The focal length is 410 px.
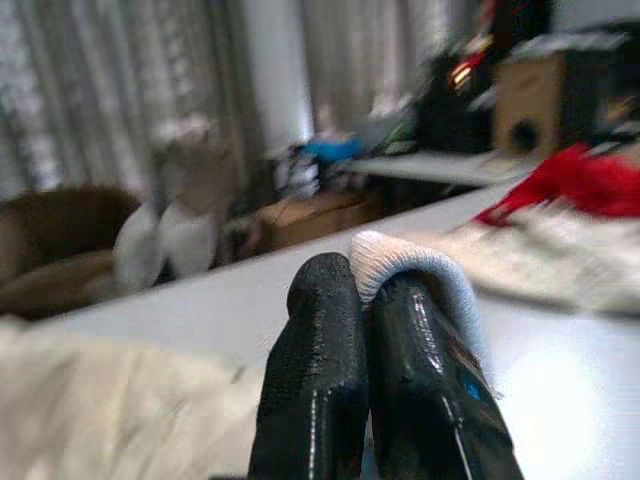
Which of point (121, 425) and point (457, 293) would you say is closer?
point (457, 293)

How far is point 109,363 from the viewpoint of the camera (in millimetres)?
386

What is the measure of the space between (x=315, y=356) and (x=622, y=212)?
66.7 centimetres

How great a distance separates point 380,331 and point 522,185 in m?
0.725

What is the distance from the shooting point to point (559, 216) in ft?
2.054

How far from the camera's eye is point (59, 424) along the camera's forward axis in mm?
341

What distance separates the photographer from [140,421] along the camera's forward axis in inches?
12.74

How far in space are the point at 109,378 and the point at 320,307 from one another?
37.6 centimetres

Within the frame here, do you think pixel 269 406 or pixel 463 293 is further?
pixel 463 293

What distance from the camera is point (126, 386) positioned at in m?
0.361

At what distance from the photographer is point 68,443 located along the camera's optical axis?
0.325 m

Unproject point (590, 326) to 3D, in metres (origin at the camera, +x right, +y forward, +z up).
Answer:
(0.309, 0.480, -0.101)

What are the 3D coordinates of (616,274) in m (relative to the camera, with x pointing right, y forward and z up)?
(0.354, 0.500, -0.042)

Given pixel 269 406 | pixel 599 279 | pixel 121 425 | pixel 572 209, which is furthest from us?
pixel 572 209

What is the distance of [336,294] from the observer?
2.98 inches

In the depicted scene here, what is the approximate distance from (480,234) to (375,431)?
69.3cm

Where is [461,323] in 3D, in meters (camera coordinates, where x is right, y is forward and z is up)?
(0.027, 0.083, -0.017)

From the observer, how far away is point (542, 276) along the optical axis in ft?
1.817

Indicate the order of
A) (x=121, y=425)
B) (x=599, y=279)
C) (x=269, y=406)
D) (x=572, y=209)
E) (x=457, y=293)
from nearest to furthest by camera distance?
1. (x=269, y=406)
2. (x=457, y=293)
3. (x=121, y=425)
4. (x=599, y=279)
5. (x=572, y=209)

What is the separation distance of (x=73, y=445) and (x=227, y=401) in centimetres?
13.0

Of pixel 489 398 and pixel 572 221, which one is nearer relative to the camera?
pixel 489 398

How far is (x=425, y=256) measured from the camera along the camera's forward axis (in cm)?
8.3

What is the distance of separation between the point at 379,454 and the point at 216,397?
0.939 ft
